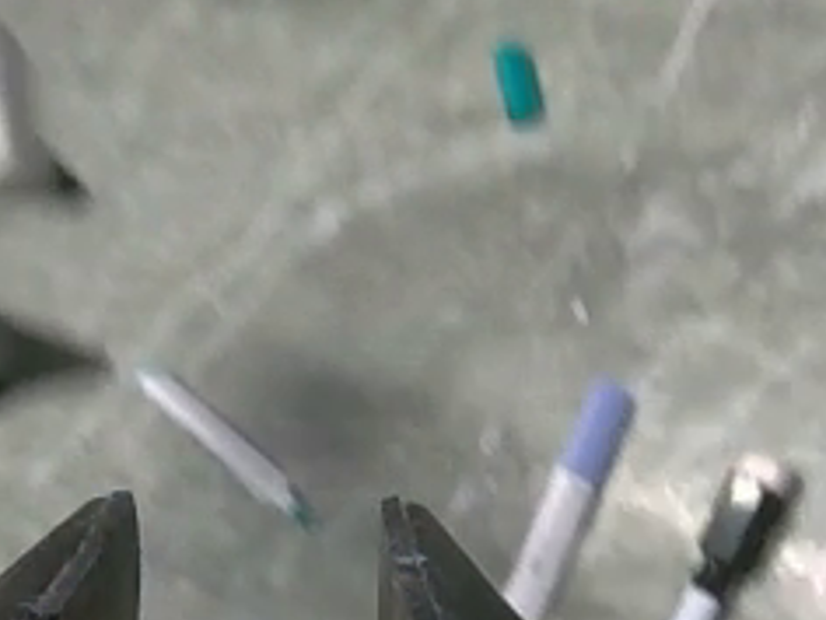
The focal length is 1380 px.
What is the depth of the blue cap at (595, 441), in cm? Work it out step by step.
Real size ≈ 2.8 cm
Edge pixels: (581, 474), (619, 387)
Size in pixels = √((619 − 581)² + (474 − 387)²) = 95 px
Distance = focal length × real size ÷ size in pixels = 1380 × 2.8 ÷ 95 = 40.7 cm
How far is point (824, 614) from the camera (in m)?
0.356
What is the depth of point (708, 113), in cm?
43.7
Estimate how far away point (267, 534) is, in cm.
48.0
